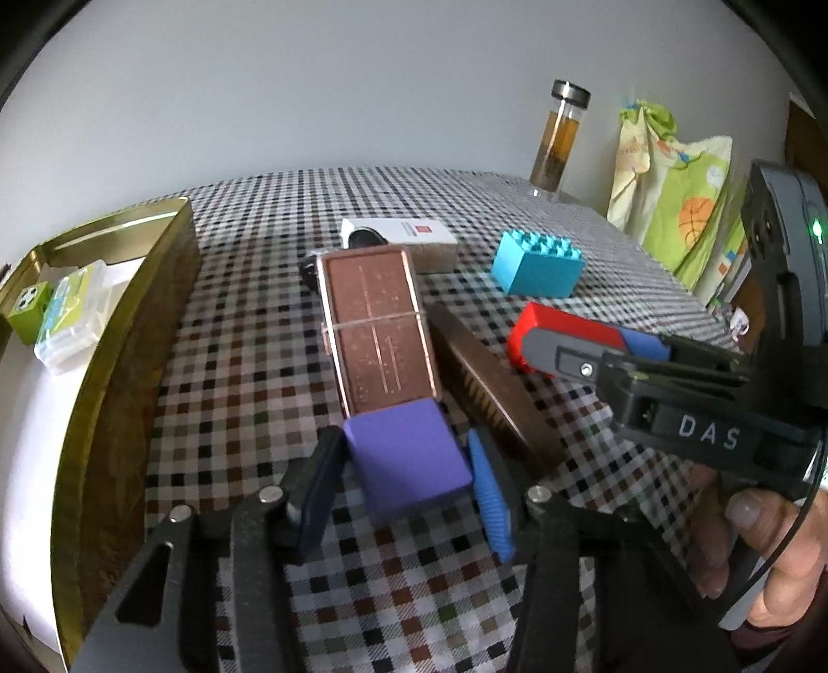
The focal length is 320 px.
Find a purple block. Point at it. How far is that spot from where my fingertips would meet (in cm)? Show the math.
Where the fingertips would meet: at (404, 435), depth ≈ 13.1 cm
Purple block: at (407, 456), depth ≈ 10.7 cm
Ahead = object depth − fingertip depth = 10.7 − 13.1 = -2.4 cm
Right of the fingertips ≈ 0.1 cm
Down from the fingertips ≈ 0.1 cm
Total distance = √(ahead² + right² + down²) = √((-2.4)² + 0.1² + 0.1²) = 2.4 cm
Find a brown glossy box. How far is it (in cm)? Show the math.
Location: (375, 328)
Edge pixels: (326, 338), (424, 317)
Apparent size = √((424 − 326)² + (338 − 317)²) = 100 px
True size ≈ 4.2 cm
Distance from the camera = focal length × true size / apparent size = 320 × 4.2 / 100 = 13.4 cm
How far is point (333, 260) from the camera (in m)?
0.12
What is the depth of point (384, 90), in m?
0.33
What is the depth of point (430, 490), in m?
0.10
